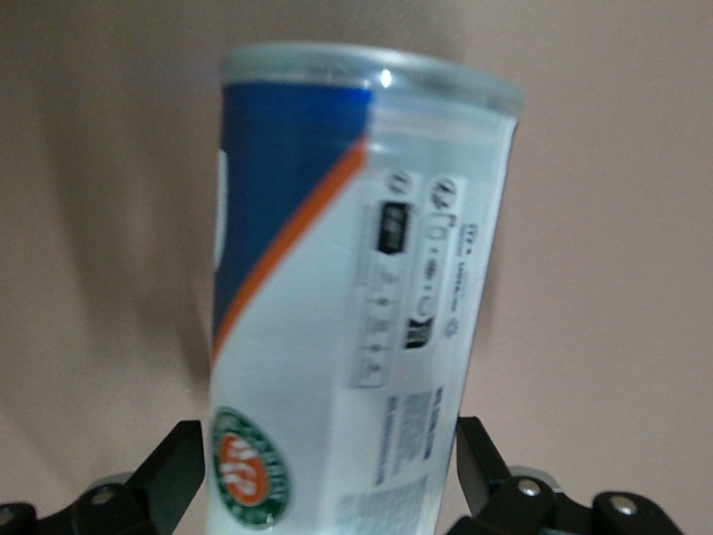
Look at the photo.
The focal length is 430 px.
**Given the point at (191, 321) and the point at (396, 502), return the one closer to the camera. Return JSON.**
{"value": "point at (396, 502)"}

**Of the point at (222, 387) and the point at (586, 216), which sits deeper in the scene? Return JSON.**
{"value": "point at (586, 216)"}

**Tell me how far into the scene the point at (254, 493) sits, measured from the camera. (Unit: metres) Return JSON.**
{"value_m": 0.111}

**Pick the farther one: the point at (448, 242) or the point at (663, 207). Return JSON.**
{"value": "point at (663, 207)"}

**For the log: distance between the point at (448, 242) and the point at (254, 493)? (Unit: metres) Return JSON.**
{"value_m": 0.081}

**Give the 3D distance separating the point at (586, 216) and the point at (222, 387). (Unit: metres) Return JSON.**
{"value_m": 0.146}

